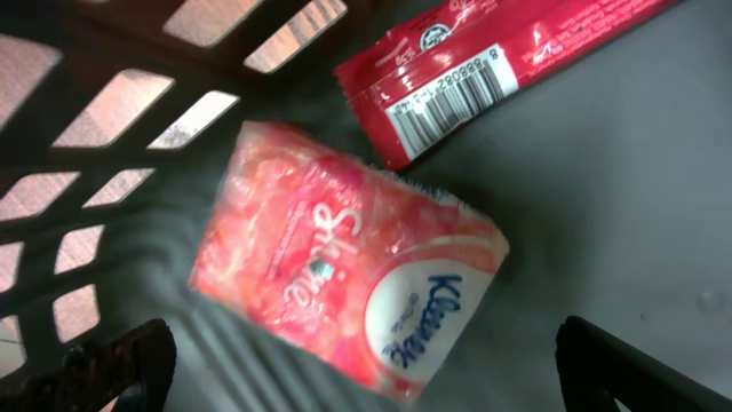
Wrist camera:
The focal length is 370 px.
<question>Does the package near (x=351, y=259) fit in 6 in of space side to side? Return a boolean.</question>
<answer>True</answer>
